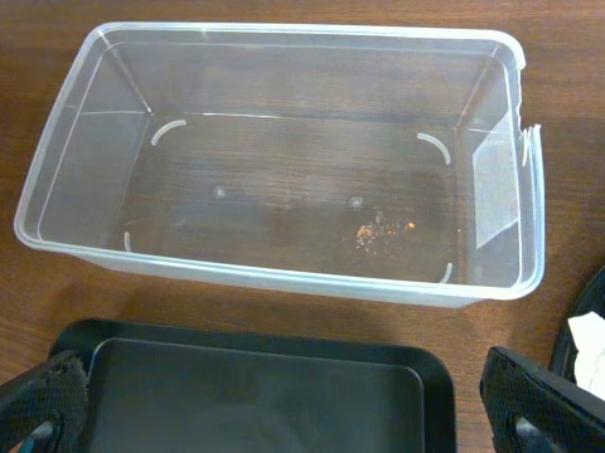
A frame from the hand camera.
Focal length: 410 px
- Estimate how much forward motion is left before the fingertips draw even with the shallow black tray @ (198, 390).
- 0.146 meters
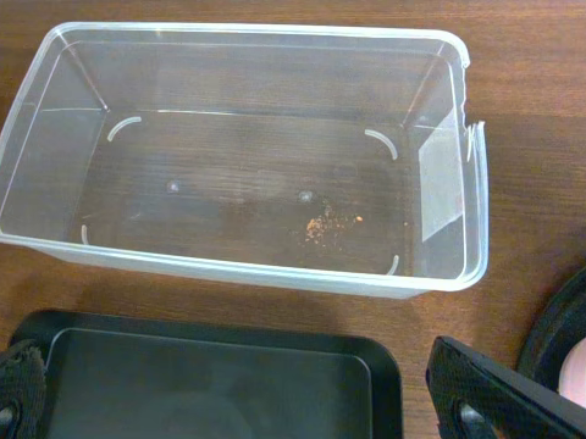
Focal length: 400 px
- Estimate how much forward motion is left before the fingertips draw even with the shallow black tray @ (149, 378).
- 0.146 meters
